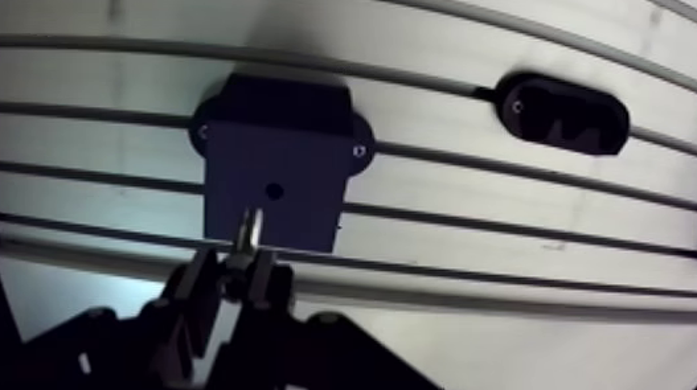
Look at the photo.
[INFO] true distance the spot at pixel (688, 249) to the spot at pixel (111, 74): 50 centimetres
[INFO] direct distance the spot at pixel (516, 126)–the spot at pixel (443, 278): 14 centimetres
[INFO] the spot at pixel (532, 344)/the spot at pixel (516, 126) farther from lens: the spot at pixel (532, 344)
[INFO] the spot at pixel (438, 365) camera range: 44 centimetres
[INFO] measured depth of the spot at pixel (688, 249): 40 centimetres
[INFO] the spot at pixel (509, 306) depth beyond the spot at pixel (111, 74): 13 centimetres
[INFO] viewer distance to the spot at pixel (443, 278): 40 centimetres
